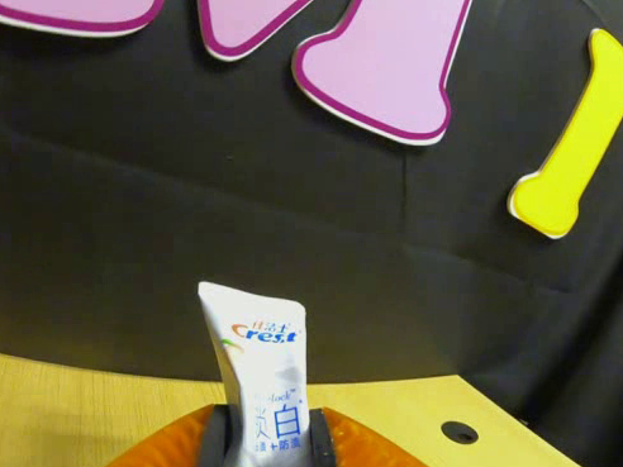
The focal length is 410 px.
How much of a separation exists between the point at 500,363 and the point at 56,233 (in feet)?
2.23

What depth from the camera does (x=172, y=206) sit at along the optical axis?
0.885ft

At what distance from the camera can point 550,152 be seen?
415 mm

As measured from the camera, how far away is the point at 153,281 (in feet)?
0.95

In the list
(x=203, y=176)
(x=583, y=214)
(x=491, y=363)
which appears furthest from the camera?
(x=491, y=363)

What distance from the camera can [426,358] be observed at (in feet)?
1.61

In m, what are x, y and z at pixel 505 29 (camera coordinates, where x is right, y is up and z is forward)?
(0.194, 0.222, 0.315)

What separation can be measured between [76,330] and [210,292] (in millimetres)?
217

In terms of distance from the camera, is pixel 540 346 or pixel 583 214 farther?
pixel 540 346

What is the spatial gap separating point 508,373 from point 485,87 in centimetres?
56.7

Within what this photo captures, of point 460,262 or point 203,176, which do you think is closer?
point 203,176

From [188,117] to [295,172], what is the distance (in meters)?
0.09

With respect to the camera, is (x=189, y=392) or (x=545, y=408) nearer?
(x=189, y=392)

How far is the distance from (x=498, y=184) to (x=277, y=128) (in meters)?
0.26

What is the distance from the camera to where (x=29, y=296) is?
252 millimetres

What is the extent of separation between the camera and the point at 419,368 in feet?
1.64

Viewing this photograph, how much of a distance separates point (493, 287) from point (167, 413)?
1.347 ft

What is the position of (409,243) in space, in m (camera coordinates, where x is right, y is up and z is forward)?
(0.093, -0.011, 0.377)

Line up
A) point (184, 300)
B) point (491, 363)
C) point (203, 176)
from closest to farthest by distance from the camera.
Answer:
1. point (203, 176)
2. point (184, 300)
3. point (491, 363)

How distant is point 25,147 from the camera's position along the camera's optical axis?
20.5 centimetres

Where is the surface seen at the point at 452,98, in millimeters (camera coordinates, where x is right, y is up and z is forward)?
(127, 134, 325)

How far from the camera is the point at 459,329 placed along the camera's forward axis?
0.49 metres

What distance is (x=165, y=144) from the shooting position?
248 mm
